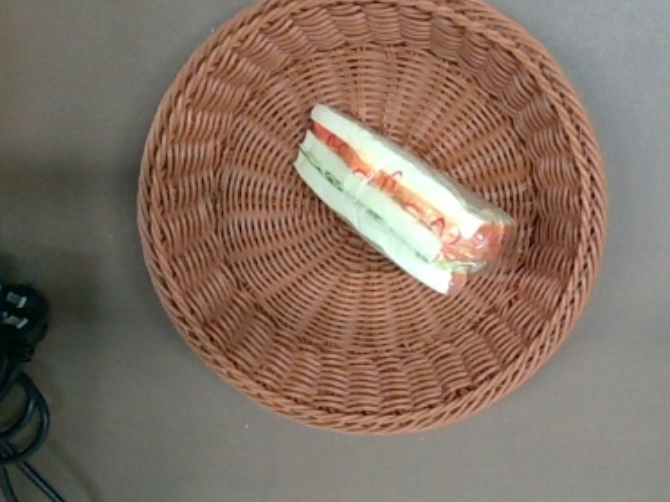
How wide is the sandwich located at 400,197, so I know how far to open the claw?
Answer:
0.054 m
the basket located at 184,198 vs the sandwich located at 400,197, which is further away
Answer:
The basket
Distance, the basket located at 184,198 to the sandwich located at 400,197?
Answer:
0.158 m
